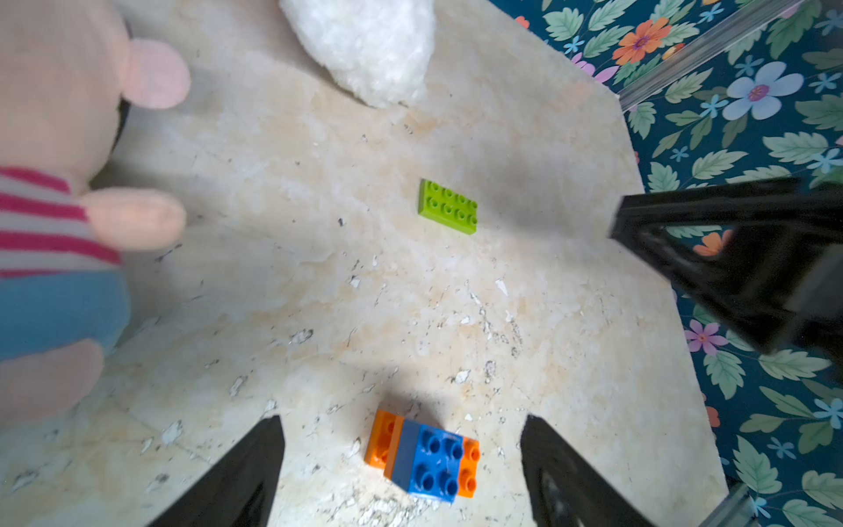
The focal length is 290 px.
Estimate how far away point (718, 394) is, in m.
0.54
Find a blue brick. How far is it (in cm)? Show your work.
Position in the image: (428, 456)
Edges: (396, 454), (459, 469)
Apparent span = √((459 - 396)² + (469 - 454)²) = 65 px
Actual span ≈ 3.6 cm
Distance = focal length · actual span / apparent span = 290 · 3.6 / 65 = 16.1 cm
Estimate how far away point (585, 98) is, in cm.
55.3
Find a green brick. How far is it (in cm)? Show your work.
Position in the image: (446, 207)
Edges: (442, 223), (454, 192)
Apparent span = √((454 - 442)² + (223 - 192)²) = 33 px
Actual span ≈ 3.2 cm
Distance = focal length · actual span / apparent span = 290 · 3.2 / 33 = 28.1 cm
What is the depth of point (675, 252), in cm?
14.4
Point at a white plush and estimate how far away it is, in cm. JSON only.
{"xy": [370, 39], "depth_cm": 18.8}
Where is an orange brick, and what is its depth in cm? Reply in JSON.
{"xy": [472, 445], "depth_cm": 19.5}
